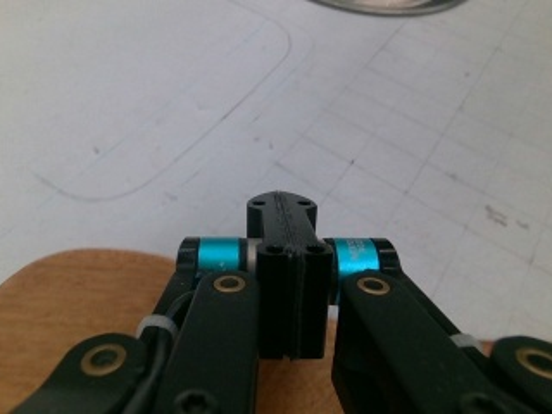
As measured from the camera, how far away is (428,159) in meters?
0.160

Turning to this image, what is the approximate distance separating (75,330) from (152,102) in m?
0.102

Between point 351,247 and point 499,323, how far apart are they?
0.256 feet

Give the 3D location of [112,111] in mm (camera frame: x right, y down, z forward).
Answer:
(-72, -42, 158)

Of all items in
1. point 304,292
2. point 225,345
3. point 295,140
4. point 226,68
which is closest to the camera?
point 225,345

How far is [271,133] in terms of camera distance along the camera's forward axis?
0.523ft

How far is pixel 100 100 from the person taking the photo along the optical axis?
0.527 ft

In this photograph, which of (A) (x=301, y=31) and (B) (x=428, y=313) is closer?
(B) (x=428, y=313)

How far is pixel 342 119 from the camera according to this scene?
168 millimetres

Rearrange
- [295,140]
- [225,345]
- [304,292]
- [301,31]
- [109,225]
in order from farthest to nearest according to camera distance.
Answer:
[301,31], [295,140], [109,225], [304,292], [225,345]

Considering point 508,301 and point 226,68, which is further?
point 226,68

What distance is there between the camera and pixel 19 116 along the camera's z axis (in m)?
0.151

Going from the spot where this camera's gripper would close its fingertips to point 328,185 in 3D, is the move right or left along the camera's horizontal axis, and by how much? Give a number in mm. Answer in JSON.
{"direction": "right", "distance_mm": 21}

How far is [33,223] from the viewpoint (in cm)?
12.6

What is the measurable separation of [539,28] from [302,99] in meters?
0.152

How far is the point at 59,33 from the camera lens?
7.23 inches

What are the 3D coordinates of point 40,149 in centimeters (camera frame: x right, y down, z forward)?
(-9.6, -2.4, 14.3)

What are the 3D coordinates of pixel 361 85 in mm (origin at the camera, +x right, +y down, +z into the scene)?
(40, -58, 182)

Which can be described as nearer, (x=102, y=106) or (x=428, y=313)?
(x=428, y=313)

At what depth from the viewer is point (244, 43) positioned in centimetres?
19.1

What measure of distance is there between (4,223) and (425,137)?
170 millimetres

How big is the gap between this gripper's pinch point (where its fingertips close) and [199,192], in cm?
4.1

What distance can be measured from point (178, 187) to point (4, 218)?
0.207 feet

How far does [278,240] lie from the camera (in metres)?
0.076

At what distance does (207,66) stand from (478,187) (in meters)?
0.130

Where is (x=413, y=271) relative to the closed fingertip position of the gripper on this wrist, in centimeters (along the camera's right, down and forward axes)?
(4.7, 1.5, 1.8)

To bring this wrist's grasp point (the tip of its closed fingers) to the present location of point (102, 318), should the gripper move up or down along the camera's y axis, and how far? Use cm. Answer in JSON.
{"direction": "down", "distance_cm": 2.5}
